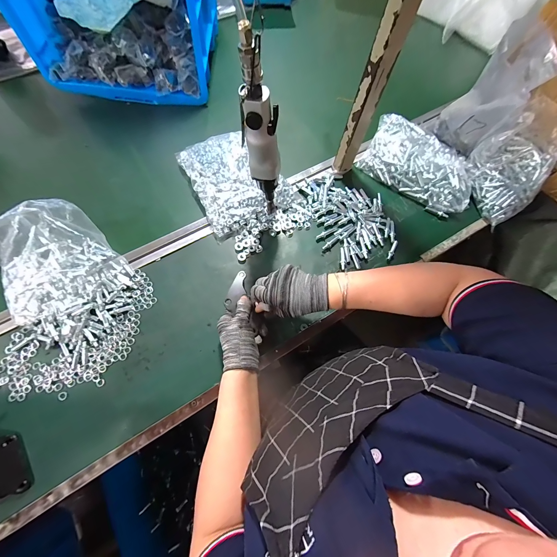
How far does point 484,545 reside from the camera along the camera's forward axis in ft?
0.499

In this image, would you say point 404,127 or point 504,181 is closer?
point 504,181

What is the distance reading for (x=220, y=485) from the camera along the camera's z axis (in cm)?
32.0

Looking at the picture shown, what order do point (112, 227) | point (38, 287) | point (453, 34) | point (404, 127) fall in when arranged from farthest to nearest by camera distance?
1. point (453, 34)
2. point (404, 127)
3. point (112, 227)
4. point (38, 287)

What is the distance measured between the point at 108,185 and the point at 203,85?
33.1 cm

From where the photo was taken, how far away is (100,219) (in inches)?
20.98

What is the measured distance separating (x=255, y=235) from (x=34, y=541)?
702mm

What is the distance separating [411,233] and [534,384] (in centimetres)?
42.4

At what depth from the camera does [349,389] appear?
290mm

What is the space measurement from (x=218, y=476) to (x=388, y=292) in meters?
0.336

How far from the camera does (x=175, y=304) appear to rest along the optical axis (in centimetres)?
49.1

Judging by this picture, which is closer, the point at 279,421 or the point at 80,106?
the point at 279,421

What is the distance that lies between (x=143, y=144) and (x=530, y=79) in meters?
0.796

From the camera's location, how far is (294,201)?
1.867ft

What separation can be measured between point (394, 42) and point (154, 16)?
1.868ft

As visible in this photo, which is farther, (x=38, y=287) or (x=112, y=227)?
(x=112, y=227)

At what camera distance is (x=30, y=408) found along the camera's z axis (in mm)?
421

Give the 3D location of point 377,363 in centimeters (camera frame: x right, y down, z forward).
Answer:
(11.6, 9.9, 30.6)

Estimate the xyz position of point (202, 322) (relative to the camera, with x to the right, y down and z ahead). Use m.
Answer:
(-0.141, 0.082, 0.483)

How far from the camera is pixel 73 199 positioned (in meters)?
0.544

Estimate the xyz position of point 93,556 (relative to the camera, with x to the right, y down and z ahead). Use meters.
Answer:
(-0.544, 0.818, 0.769)

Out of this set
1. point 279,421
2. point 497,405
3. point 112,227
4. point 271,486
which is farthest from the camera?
point 112,227

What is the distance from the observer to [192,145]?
604 millimetres
